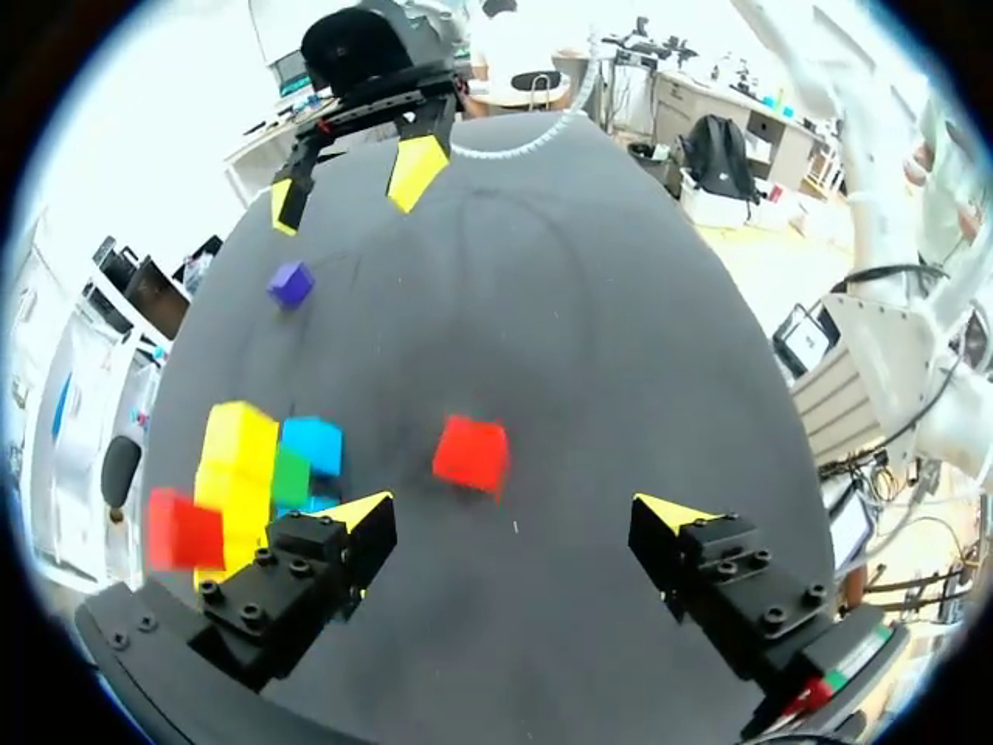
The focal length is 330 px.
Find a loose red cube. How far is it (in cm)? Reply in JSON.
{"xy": [470, 453], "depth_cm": 15.9}
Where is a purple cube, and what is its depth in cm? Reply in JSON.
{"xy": [287, 281], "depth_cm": 24.0}
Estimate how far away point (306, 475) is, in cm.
15.3
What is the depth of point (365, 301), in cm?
25.5
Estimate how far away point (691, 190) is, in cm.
128.4
